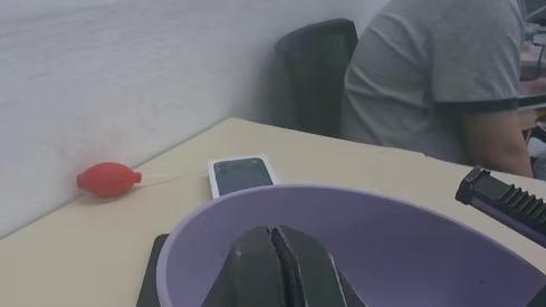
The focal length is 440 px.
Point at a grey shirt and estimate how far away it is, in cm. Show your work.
Location: (431, 58)
Endpoints: (363, 32), (519, 66)
Apparent size = √((519 - 363)² + (66 - 32)²) = 160 px
Actual size ≈ 29.7 cm
Depth = focal length × actual size / apparent size = 440 × 29.7 / 160 = 81.7 cm
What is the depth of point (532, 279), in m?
0.19
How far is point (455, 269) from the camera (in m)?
0.23
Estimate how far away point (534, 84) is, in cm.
91.1
